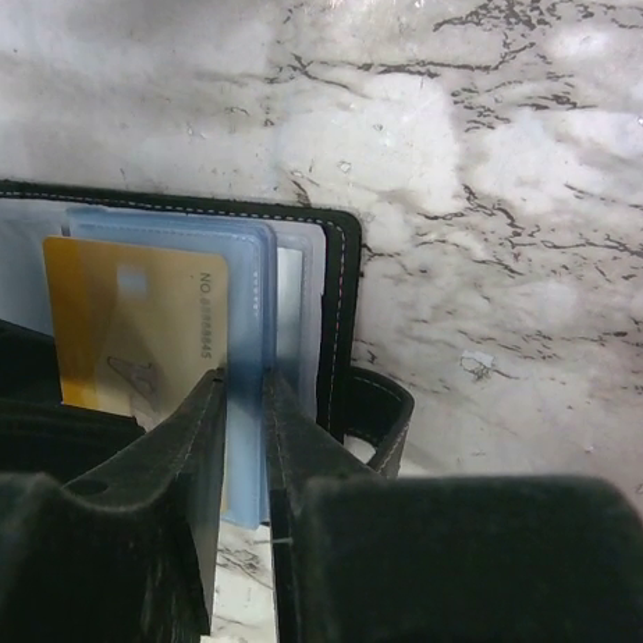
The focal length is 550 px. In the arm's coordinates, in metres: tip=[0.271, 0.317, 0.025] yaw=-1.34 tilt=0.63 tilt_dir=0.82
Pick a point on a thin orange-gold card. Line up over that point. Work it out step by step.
Thin orange-gold card: pixel (139, 312)
Spot straight below the gripper: (248, 383)
Gap right in the picture ≈ -0.030 m
Gap up in the picture ≈ 0.018 m
Picture right, in the arm's axes = (cos(yaw), sin(yaw)) = (cos(-1.34), sin(-1.34)) = (0.229, -0.973)
Picture up, in the arm's axes = (-sin(yaw), cos(yaw)) = (0.973, 0.229)
Move = gap right * picture right + gap up * picture up = -0.030 * (0.229, -0.973) + 0.018 * (0.973, 0.229) = (0.011, 0.033) m
New position = tip + move = (0.271, 0.317) + (0.011, 0.033) = (0.282, 0.350) m
Distance to move = sqrt(0.011^2 + 0.033^2) = 0.035 m
Already lined up (within 0.02 m)? 0.035 >= 0.02, so no
